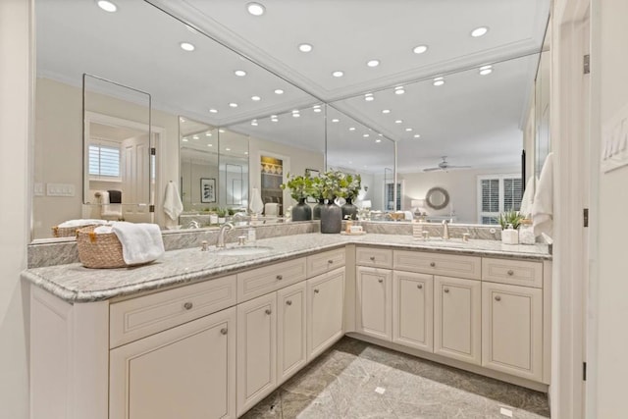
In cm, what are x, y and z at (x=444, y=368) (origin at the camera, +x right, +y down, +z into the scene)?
(99, 120, 222)

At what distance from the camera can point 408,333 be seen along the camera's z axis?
231 cm

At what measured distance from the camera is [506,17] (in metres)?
2.05

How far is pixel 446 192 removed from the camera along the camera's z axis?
9.82 feet

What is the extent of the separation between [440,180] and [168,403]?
286 cm

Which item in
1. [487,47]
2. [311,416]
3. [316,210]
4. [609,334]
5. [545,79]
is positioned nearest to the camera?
[609,334]

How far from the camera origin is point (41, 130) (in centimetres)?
147

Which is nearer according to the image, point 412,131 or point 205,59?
point 205,59

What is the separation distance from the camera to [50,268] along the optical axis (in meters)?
1.41

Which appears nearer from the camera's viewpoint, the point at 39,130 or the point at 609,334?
the point at 609,334

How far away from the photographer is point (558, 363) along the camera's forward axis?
146 cm

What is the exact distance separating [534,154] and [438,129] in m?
1.04

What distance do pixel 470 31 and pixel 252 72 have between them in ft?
5.88

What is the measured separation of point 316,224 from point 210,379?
6.83 feet

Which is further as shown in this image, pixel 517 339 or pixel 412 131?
pixel 412 131

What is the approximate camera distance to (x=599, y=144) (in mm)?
761

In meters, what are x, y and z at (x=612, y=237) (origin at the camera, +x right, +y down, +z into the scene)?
(0.68, 0.06, 0.67)

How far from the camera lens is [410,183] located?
10.6 feet

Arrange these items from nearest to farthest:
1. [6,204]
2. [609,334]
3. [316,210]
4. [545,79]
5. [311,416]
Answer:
[609,334] < [6,204] < [311,416] < [545,79] < [316,210]

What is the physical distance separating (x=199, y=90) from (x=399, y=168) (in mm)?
2204

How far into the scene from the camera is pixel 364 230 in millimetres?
3301

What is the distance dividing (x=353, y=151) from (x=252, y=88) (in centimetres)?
143

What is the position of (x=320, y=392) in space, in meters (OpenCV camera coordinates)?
(0.04, 1.20, 1.93)
